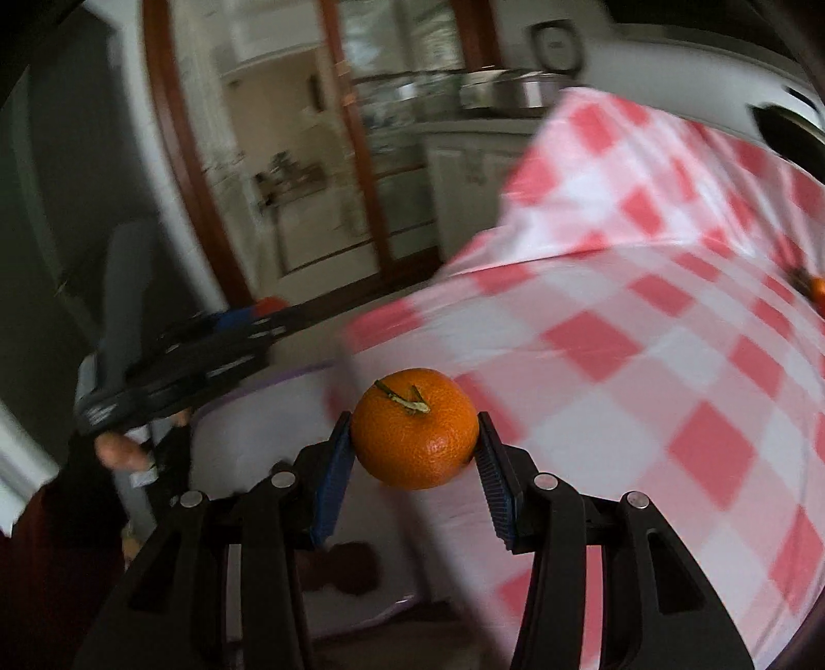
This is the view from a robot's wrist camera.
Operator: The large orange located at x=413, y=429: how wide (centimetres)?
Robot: Around 4.3 centimetres.
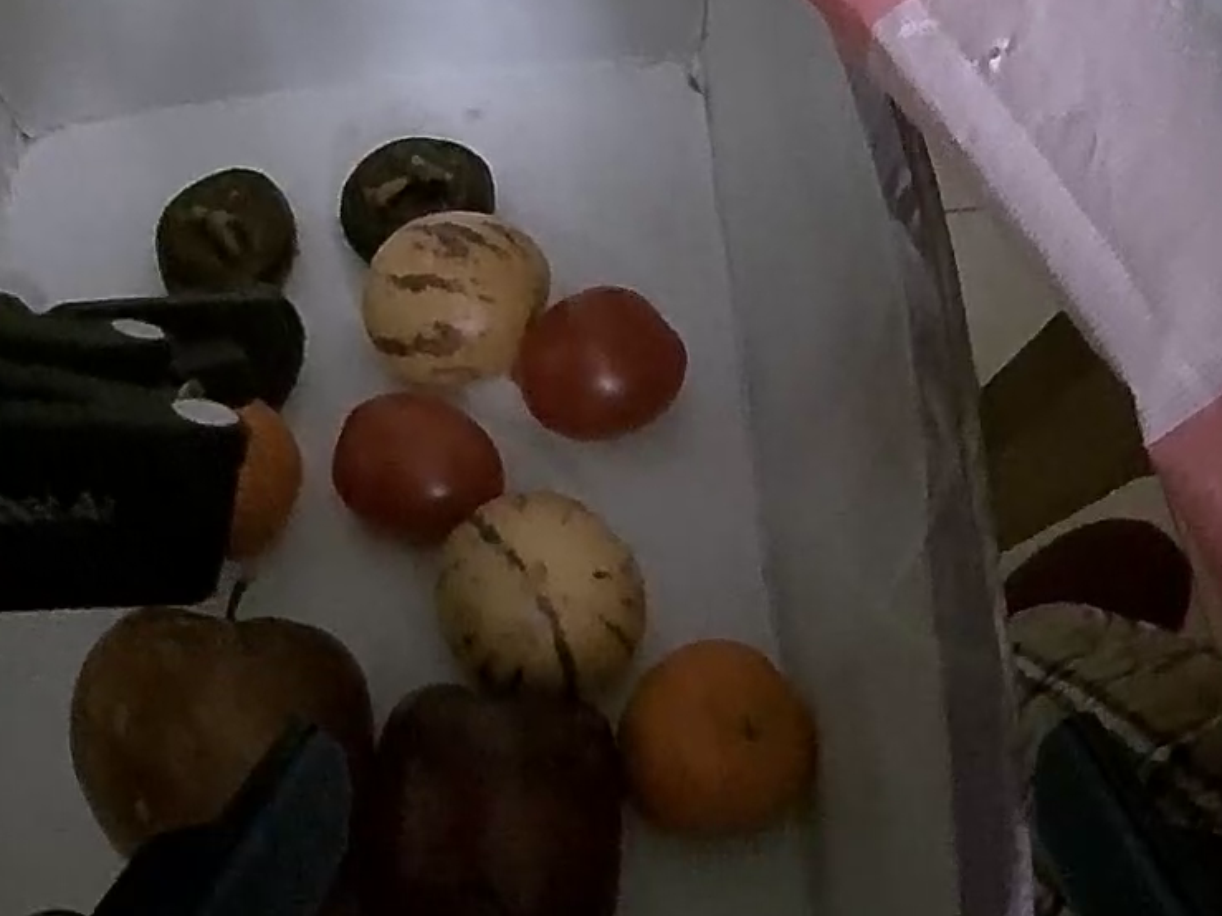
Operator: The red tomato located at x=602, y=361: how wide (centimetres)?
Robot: Around 3.7 centimetres.
